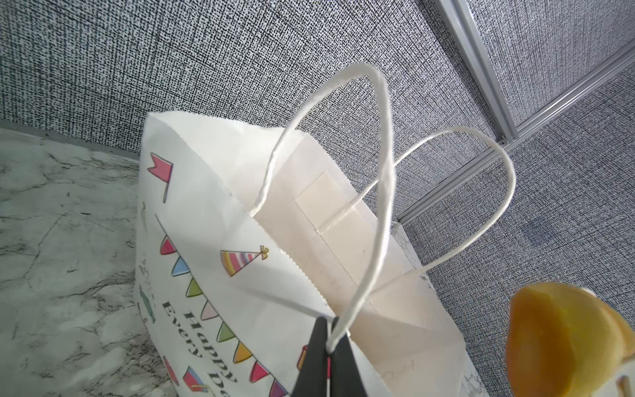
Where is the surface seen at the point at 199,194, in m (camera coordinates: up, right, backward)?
(0.003, -0.067, -0.121)

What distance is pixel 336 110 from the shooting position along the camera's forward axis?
47.1cm

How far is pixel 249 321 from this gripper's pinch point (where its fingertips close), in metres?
0.05

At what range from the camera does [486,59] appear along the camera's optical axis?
0.45m

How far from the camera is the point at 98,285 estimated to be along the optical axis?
25.5cm

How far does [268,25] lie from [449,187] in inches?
29.66

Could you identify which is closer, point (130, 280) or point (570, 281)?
point (130, 280)

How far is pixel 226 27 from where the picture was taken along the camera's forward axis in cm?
31.7

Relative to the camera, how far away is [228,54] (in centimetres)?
34.1

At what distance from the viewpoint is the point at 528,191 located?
68.4 centimetres

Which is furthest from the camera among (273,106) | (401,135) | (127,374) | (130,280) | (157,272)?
(401,135)

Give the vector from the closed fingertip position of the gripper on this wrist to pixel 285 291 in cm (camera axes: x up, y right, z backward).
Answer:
(1.0, -1.7, -1.3)

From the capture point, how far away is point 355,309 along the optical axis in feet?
0.28

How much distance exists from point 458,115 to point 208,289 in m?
0.70

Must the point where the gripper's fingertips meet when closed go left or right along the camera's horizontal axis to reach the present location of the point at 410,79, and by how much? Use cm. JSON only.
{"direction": "right", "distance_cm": 18.8}

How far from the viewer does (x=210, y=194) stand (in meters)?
0.12

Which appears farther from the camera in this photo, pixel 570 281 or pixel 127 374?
pixel 570 281

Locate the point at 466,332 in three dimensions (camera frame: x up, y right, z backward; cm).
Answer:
(-40.2, 47.1, -72.6)

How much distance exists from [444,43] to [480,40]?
2.38 inches

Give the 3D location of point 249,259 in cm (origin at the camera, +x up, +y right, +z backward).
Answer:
(-2.8, -3.8, -11.5)

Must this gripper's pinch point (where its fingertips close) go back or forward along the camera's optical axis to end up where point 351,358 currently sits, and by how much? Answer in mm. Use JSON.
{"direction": "back", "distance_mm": 25}

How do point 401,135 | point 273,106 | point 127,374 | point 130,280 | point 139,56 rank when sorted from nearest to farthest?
point 127,374, point 130,280, point 139,56, point 273,106, point 401,135

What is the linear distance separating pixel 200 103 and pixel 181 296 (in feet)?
1.10

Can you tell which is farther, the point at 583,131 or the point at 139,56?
the point at 583,131

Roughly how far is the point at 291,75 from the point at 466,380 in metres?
0.84

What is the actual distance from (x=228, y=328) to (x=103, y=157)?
37.4cm

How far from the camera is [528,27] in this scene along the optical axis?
459mm
